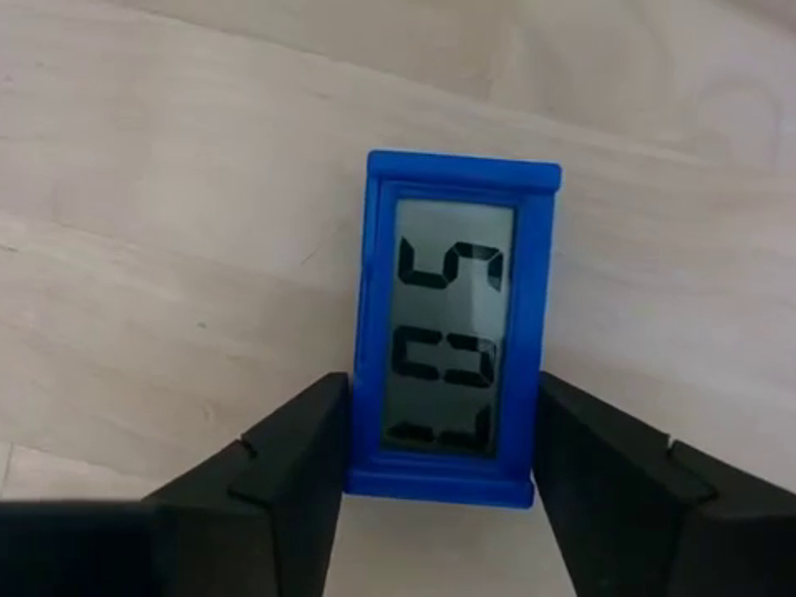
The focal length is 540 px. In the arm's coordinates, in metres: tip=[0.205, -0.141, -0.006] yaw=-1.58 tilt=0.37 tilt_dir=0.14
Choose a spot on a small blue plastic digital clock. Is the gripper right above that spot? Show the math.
Small blue plastic digital clock: pixel (453, 347)
Where the gripper would land: (434, 393)
Error right in the picture ~ 0.003 m
Error up in the picture ~ 0.010 m
Picture right, in the arm's axes = (cos(yaw), sin(yaw)) = (cos(-1.58), sin(-1.58)) = (-0.009, -1.000)
Picture up, in the arm's axes = (-sin(yaw), cos(yaw)) = (1.000, -0.009)
Move = error right * picture right + error up * picture up = 0.003 * (-0.009, -1.000) + 0.010 * (1.000, -0.009) = (0.010, -0.003) m
New position = tip + move = (0.205, -0.141) + (0.010, -0.003) = (0.215, -0.144) m
Distance to move = sqrt(0.010**2 + (-0.003)**2) = 0.010 m
Lined up (within 0.02 m)? 0.010 < 0.02, so yes
